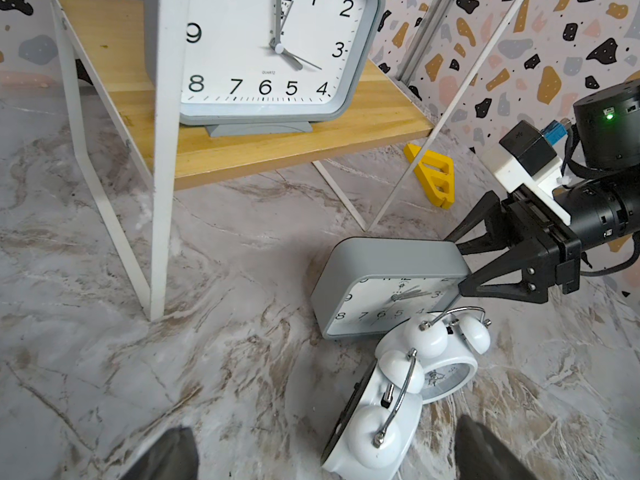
To reach the horizontal middle of the picture, the white bell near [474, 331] must slide left.
Since the white bell won't move, the grey rectangular alarm clock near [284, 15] must go to the right in the image to meet it.
Sliding the white bell over to the grey rectangular alarm clock would move it in the image in this vertical direction: up.
